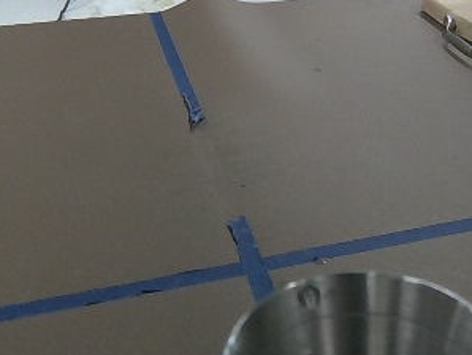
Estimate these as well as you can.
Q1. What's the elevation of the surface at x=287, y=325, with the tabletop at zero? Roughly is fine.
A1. Its height is 110 millimeters.

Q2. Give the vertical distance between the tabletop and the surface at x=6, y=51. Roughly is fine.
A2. It's 0 millimeters up.

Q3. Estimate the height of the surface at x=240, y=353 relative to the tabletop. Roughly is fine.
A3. Its height is 112 millimeters.

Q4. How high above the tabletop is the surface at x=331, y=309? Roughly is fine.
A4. Its height is 110 millimeters.

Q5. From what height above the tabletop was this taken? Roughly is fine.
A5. The camera is at 205 millimeters.

